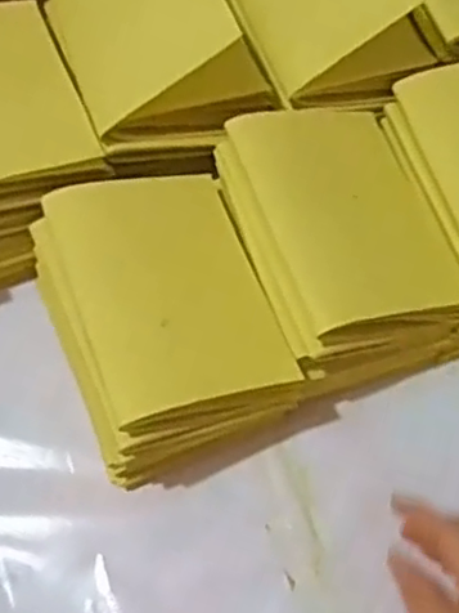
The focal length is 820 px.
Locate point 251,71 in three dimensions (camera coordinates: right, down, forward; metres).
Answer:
(0.015, -0.157, 0.542)

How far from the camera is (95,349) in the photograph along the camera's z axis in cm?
46.5

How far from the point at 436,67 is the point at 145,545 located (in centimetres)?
37.8

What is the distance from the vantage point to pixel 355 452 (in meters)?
0.54

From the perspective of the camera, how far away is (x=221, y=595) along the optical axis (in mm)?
513

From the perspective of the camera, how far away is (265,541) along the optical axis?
52.3 cm

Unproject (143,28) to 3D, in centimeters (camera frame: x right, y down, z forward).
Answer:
(-6.3, -20.5, 60.5)

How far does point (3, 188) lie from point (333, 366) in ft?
0.76

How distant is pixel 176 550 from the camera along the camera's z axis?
528 millimetres

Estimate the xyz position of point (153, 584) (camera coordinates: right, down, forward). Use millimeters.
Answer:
(-47, 174, 522)

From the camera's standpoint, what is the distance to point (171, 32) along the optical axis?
0.61 meters

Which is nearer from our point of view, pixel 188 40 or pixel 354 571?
pixel 354 571

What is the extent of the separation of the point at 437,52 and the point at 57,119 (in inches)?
10.34

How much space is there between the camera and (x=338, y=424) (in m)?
0.55

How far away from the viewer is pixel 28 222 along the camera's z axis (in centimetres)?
53.5

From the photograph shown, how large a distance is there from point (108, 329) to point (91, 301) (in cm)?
1.9

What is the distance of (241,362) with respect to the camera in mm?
475

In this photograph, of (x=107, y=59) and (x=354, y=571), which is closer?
(x=354, y=571)

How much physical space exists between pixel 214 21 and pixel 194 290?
235 millimetres

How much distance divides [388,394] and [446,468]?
0.10 meters
